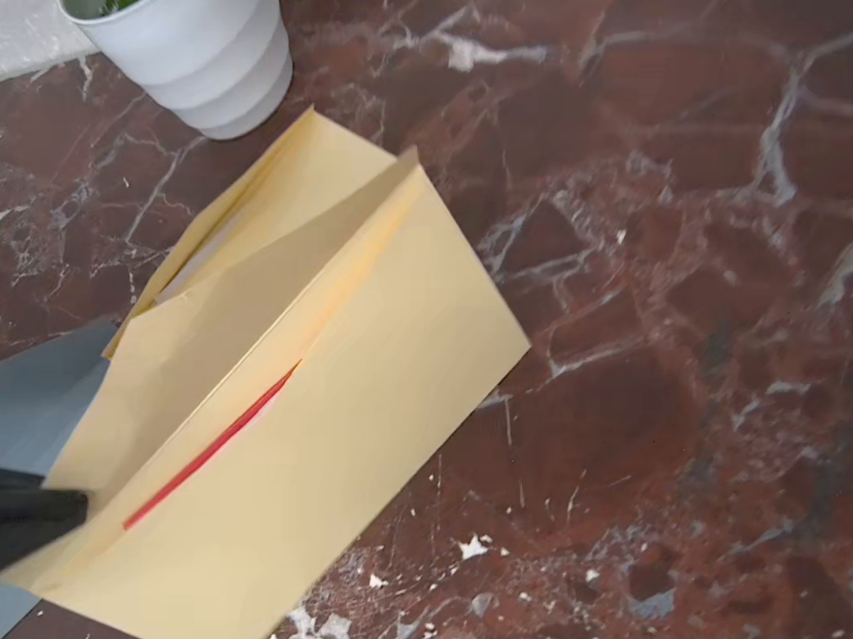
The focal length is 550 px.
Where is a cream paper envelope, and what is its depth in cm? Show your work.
Location: (341, 305)
Edges: (68, 606), (440, 198)
Size in the image = √((440 - 68)² + (606 - 198)²) = 552 px
Real size ≈ 21.1 cm
Distance = focal length × real size / size in the image = 550 × 21.1 / 552 = 21.0 cm
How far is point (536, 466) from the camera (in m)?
0.26
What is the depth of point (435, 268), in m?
0.23
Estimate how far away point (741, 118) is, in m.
0.28
